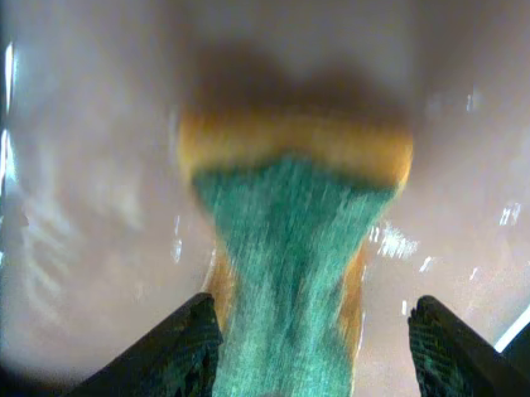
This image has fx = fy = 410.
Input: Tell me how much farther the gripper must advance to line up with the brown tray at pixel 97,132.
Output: Around 24 mm forward.
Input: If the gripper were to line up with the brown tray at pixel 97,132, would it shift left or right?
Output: Left.
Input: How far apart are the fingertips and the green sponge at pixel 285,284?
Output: 20 mm from the fingertips.
